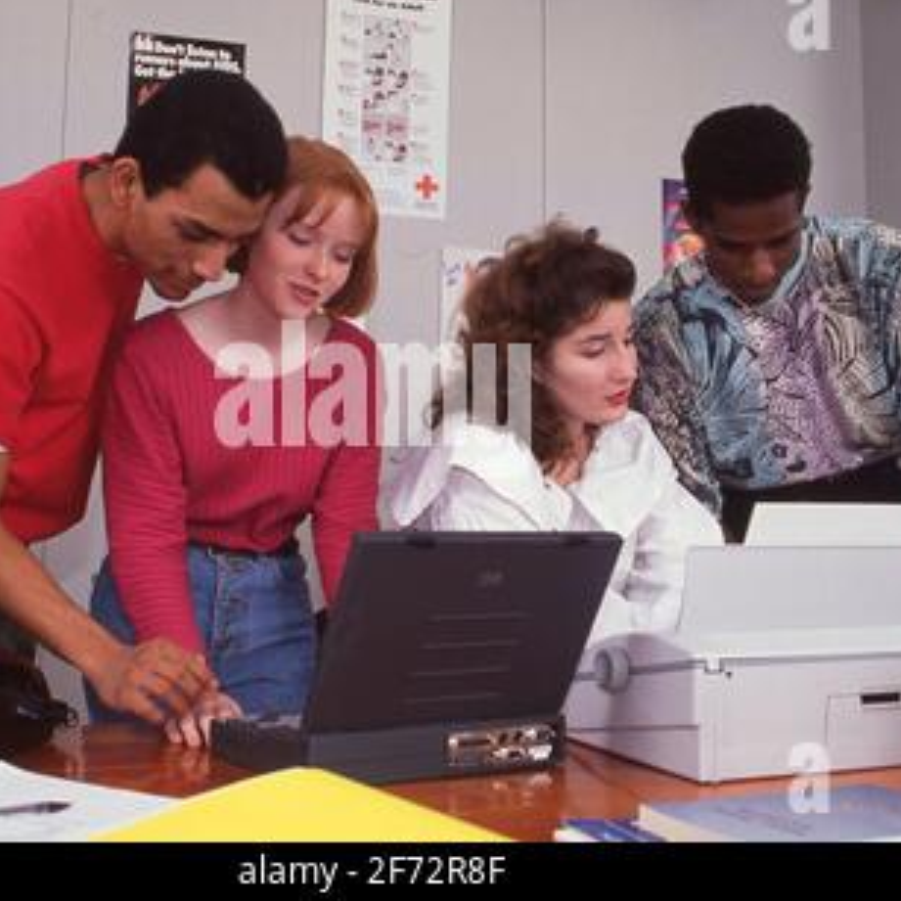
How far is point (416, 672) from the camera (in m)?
0.867
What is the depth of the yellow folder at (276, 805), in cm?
63.6
